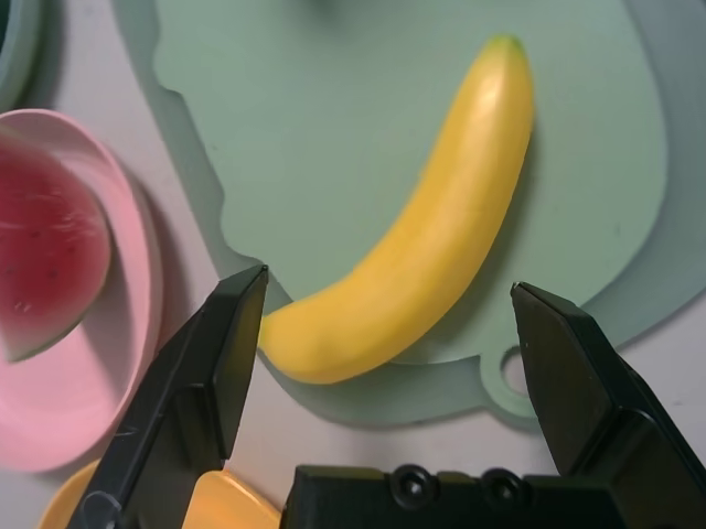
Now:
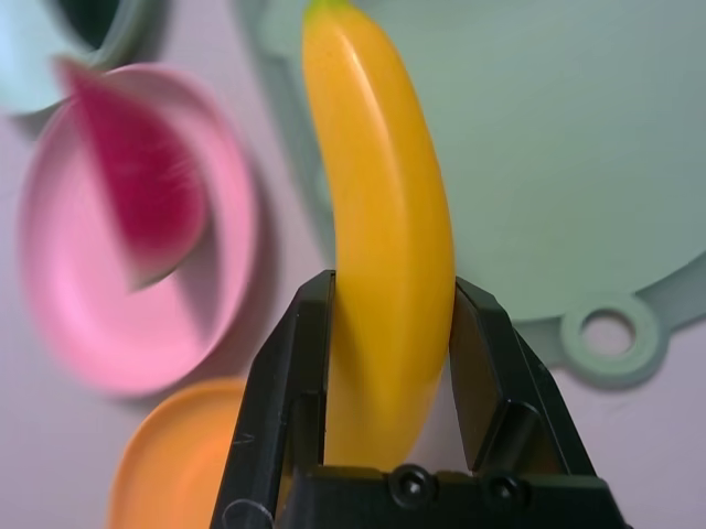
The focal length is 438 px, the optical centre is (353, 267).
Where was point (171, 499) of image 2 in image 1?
out of view
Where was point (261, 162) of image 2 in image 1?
[168, 204]
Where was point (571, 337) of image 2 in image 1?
[489, 377]
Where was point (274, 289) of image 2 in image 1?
hidden
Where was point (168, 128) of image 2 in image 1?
[63, 173]
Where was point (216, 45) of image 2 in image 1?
[115, 81]
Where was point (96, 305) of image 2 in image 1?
[2, 367]
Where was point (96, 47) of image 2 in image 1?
out of view
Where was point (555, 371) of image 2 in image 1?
[478, 414]
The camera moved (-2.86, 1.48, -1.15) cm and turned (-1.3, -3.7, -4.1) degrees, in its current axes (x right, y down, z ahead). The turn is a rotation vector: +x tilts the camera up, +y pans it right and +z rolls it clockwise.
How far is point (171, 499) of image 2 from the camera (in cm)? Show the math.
Same point in image 1: out of view, so can't triangulate
Depth by eye ≈ 25.7 cm
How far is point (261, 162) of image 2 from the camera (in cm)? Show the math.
Same point in image 1: (168, 204)
Lens distortion: small
Corrected for the turn = (168, 204) rotated by (1.3, 3.7, 4.1) degrees = (205, 184)
Disparity in x = 205 - 261 = -56 px
Pixels from centre = 205 - 353 = -148 px
Depth = (focal length · move right - pixels from centre · move ahead) / disparity = (438 · (-2.86) - (-148) · (-1.15)) / (-56) = (-1252.68 - 170.2) / (-56) = -1422.88 / (-56) = 25.4 cm
